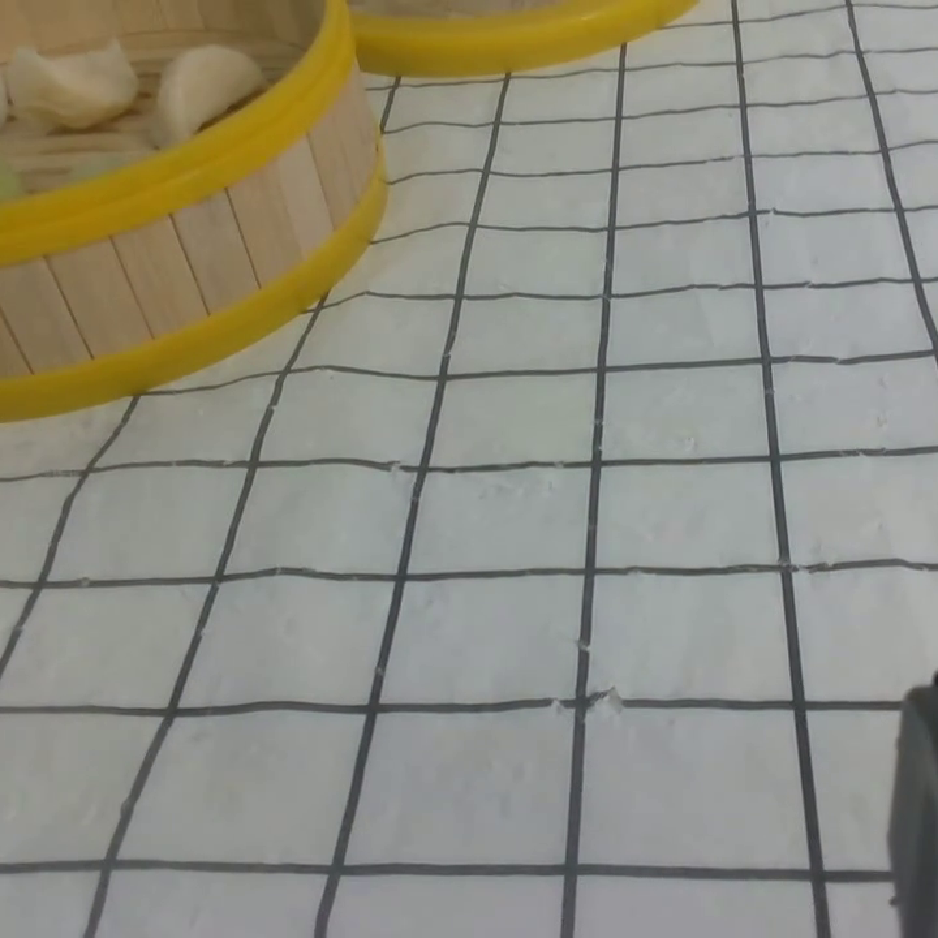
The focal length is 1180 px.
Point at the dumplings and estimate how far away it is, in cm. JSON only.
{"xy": [71, 84], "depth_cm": 44.0}
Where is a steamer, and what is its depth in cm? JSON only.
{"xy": [81, 295], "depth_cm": 35.3}
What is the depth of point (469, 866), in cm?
24.5
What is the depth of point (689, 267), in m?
0.397
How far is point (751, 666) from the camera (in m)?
0.274
